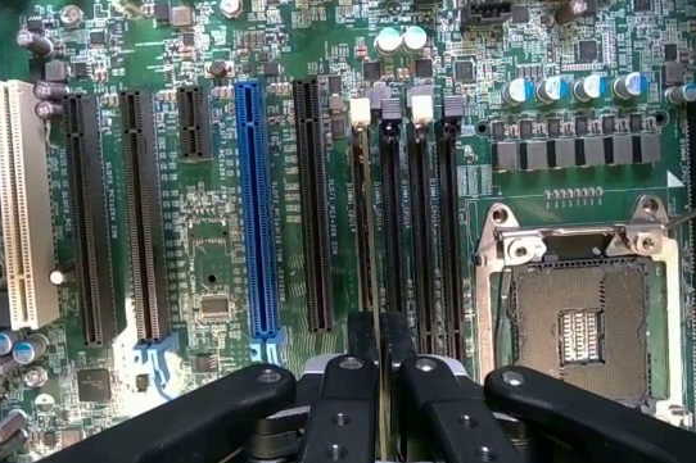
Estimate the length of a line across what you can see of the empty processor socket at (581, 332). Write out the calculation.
Physical size ≈ 4.9 cm
Edge pixels: (514, 332), (645, 332)
Size in the image = 645 - 514 = 131 px
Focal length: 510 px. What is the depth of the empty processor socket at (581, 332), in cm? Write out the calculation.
Depth = focal length * physical size / size in the image = 510 * 4.9 / 131 = 19.1 cm
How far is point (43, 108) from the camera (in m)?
0.174
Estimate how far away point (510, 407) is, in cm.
9.8
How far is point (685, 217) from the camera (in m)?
0.172
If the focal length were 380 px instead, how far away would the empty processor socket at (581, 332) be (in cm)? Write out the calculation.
Depth = focal length * physical size / size in the image = 380 * 4.9 / 131 = 14.2 cm
